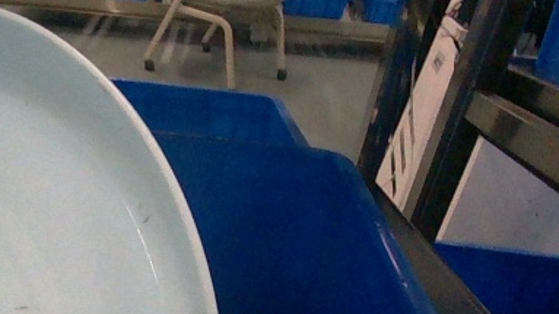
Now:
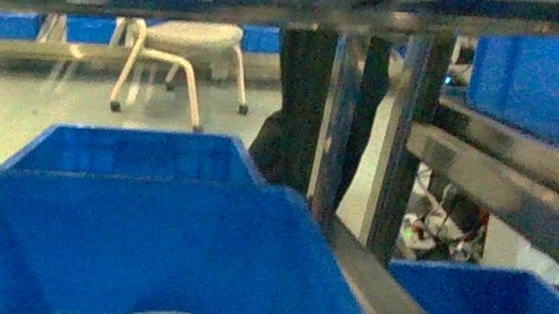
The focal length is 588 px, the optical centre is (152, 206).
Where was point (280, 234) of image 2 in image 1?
[328, 204]
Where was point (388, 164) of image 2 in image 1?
[443, 136]
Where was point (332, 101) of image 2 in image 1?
[383, 68]
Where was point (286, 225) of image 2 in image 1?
[336, 195]
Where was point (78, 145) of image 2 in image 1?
hidden
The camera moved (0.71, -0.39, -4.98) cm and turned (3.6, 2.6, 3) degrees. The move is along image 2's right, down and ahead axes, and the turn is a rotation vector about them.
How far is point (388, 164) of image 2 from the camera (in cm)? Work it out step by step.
Match in image 1: (443, 136)
Lens distortion: small
With the camera's turn undone = (443, 136) rotated by (-3.6, -2.6, -3) degrees = (406, 160)
Parallax in x = 406 - 388 = 18 px
Pixels from centre = 406 - 152 = 254 px
Depth = (focal length × move right - pixels from centre × move ahead) / parallax = (588 × 0.71 - 254 × (-4.98)) / 18 = (417.48 - (-1264.92)) / 18 = 1682.4 / 18 = 93.5 cm
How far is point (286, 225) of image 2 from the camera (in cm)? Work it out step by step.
Match in image 1: (336, 195)
Lens distortion: small
With the camera's turn undone = (336, 195) rotated by (-3.6, -2.6, -3) degrees = (307, 223)
Parallax in x = 307 - 286 = 21 px
Pixels from centre = 307 - 152 = 155 px
Depth = (focal length × move right - pixels from centre × move ahead) / parallax = (588 × 0.71 - 155 × (-4.98)) / 21 = (417.48 - (-771.9)) / 21 = 1189.38 / 21 = 56.6 cm
